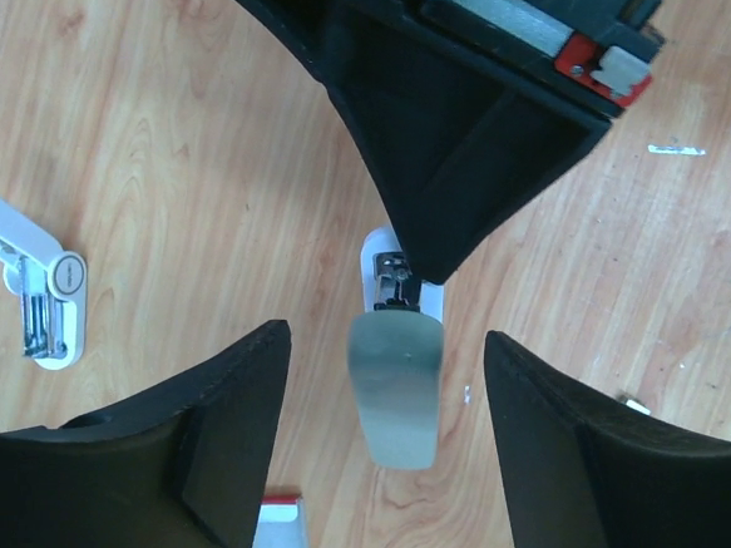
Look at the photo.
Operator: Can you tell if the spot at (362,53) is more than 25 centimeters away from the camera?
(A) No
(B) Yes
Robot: A
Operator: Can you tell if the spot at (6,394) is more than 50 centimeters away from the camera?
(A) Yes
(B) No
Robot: B
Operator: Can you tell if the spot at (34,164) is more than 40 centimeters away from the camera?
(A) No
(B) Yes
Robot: A
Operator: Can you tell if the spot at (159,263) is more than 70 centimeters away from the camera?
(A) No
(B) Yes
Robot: A
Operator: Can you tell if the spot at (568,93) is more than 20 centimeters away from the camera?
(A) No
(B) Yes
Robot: A
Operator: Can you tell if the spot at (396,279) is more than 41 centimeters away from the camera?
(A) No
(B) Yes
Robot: A
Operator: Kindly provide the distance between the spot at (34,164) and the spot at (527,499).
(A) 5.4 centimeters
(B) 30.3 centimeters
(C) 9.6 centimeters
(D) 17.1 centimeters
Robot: B
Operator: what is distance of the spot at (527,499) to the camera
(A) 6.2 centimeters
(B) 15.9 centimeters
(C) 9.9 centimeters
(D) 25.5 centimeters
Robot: C
